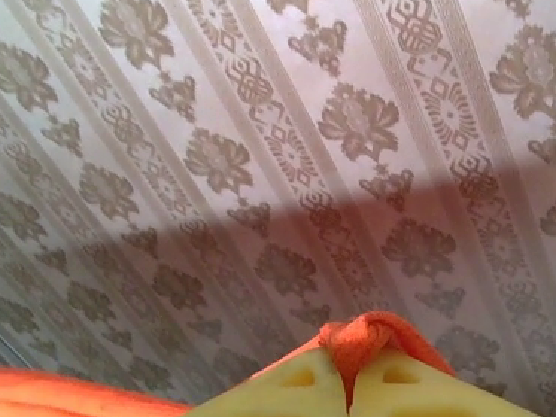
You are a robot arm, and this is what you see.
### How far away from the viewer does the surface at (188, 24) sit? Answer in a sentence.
The camera sees the surface at (188, 24) at a depth of 44.9cm.

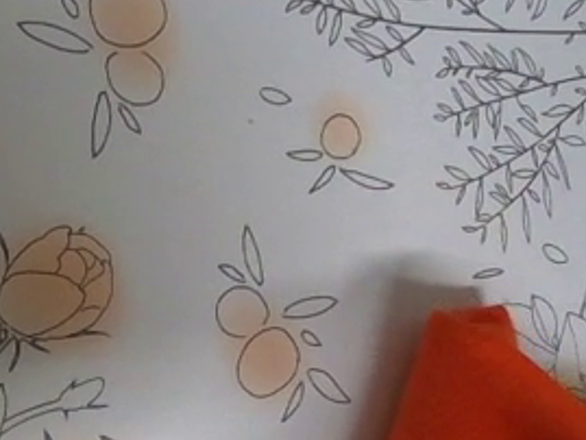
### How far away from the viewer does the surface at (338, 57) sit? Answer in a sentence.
The camera sees the surface at (338, 57) at a depth of 15.7cm.

